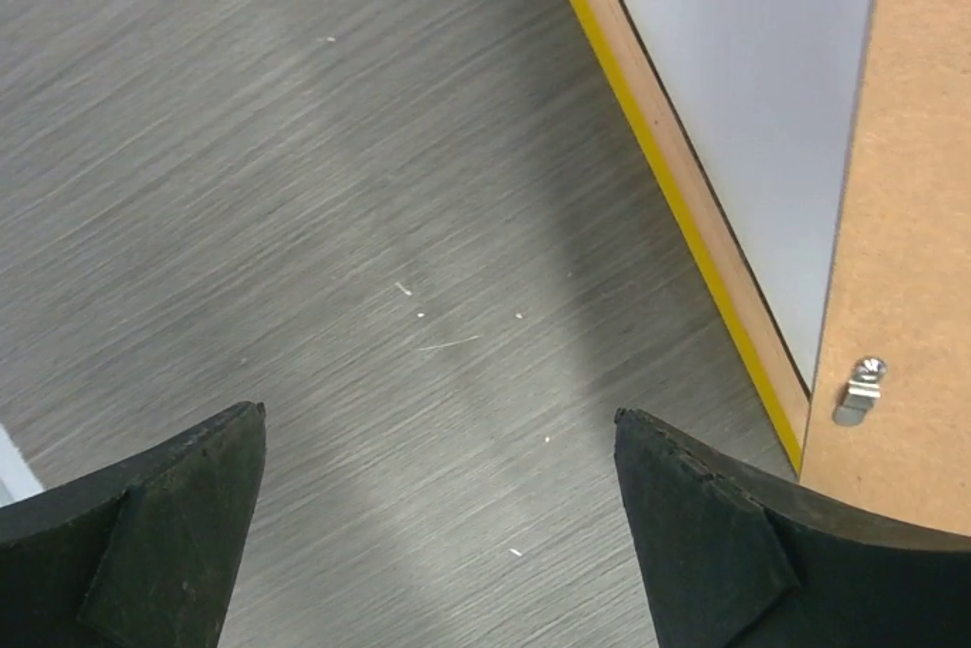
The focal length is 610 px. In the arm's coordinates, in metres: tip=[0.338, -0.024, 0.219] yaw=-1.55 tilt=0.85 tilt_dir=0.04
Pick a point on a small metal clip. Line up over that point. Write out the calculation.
Small metal clip: at (861, 391)
Spot straight below the gripper: (451, 366)
Error right in the image: about 0.113 m
Error up in the image: about 0.005 m, ignoring height (the point only appears below the landing spot because of the viewpoint)
Image right, in the arm's axes = (cos(yaw), sin(yaw)) = (cos(-1.55), sin(-1.55)) = (0.021, -1.000)
Image up, in the arm's axes = (-sin(yaw), cos(yaw)) = (1.000, 0.021)
Move = error right * image right + error up * image up = 0.113 * (0.021, -1.000) + 0.005 * (1.000, 0.021) = (0.007, -0.113) m
Target = tip + move = (0.338, -0.024) + (0.007, -0.113) = (0.345, -0.137) m
Length of the move = sqrt(0.007^2 + (-0.113)^2) = 0.113 m
Lined up before moving (within 0.02 m)? 0.113 >= 0.02, so no
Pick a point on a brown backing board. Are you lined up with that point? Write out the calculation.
Brown backing board: at (936, 307)
Spot straight below the gripper: (451, 366)
Error right in the image: about 0.124 m
Error up in the image: about 0.026 m
Image right, in the arm's axes = (cos(yaw), sin(yaw)) = (cos(-1.55), sin(-1.55)) = (0.021, -1.000)
Image up, in the arm's axes = (-sin(yaw), cos(yaw)) = (1.000, 0.021)
Move = error right * image right + error up * image up = 0.124 * (0.021, -1.000) + 0.026 * (1.000, 0.021) = (0.029, -0.123) m
Target = tip + move = (0.338, -0.024) + (0.029, -0.123) = (0.367, -0.147) m
Length of the move = sqrt(0.029^2 + (-0.123)^2) = 0.126 m
Lined up (within 0.02 m)? 0.126 >= 0.02, so no
